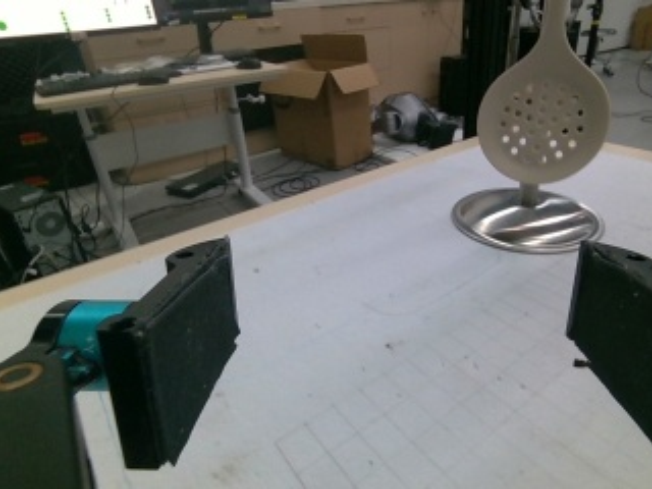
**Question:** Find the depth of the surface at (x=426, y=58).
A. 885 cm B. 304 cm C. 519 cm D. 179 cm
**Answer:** B. 304 cm

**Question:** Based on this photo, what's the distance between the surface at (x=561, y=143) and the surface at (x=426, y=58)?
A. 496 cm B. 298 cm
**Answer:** B. 298 cm

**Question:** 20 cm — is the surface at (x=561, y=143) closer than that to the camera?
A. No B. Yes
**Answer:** A. No

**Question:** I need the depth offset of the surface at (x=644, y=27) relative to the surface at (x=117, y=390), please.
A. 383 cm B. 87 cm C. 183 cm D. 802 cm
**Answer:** A. 383 cm

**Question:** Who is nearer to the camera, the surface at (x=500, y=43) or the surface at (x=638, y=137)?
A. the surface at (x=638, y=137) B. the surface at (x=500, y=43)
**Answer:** B. the surface at (x=500, y=43)

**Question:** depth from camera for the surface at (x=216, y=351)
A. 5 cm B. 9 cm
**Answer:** B. 9 cm

